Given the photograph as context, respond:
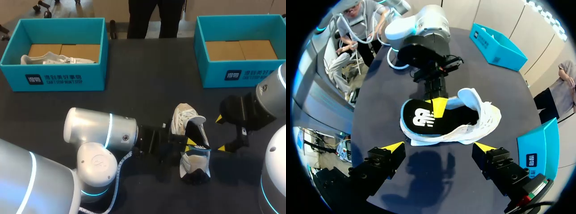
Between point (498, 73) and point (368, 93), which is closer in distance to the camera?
point (368, 93)

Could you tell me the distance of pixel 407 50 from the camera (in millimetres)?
130

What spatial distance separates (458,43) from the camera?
0.48m

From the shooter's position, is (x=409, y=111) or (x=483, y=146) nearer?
(x=483, y=146)

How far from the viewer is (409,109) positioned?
0.16 metres

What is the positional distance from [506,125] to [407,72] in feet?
1.46

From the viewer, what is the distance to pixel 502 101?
33.4 cm

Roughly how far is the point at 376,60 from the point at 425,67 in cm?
39.6

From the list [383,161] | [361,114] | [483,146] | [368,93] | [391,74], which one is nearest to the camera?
[383,161]

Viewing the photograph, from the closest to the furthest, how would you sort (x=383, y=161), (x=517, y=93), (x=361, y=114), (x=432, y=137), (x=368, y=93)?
(x=383, y=161), (x=432, y=137), (x=361, y=114), (x=368, y=93), (x=517, y=93)

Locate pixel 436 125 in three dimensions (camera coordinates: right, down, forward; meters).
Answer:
(-0.005, 0.029, 0.177)

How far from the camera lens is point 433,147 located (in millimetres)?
248

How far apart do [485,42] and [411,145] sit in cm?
62.8

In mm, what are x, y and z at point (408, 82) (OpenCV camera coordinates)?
(-115, -102, 326)

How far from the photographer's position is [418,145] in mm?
245

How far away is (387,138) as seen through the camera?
0.24 meters

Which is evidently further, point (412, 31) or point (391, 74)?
point (391, 74)

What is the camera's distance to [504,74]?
41.3cm

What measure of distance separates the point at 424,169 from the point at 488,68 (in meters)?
0.52

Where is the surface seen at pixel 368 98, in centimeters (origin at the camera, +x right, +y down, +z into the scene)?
(-27.1, -4.4, 28.8)

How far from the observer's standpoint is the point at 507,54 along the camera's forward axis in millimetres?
343

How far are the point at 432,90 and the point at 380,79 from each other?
29.0cm

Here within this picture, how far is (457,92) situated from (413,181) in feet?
1.06
